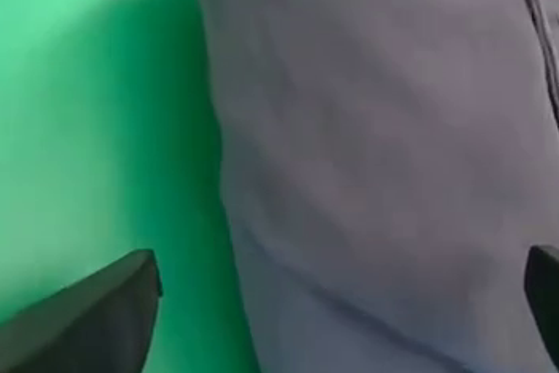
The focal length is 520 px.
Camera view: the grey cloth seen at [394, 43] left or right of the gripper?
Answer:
For alignment with the grey cloth seen at [394, 43], the direction of travel is right.
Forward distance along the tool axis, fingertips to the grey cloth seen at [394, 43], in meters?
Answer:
In the pointing direction, the distance still to close between the jaws and the grey cloth seen at [394, 43] is 0.028 meters.
